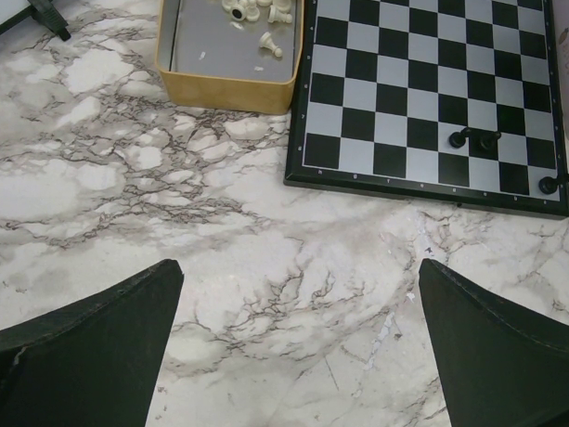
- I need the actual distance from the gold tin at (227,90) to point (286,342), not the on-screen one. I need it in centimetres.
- 21.9 centimetres
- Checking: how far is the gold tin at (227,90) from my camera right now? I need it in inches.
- 13.8 inches
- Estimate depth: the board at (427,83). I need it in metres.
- 0.389 metres
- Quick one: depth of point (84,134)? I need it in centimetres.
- 36.5 centimetres
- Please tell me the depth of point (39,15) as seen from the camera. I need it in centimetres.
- 36.2 centimetres
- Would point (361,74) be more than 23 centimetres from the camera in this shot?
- yes
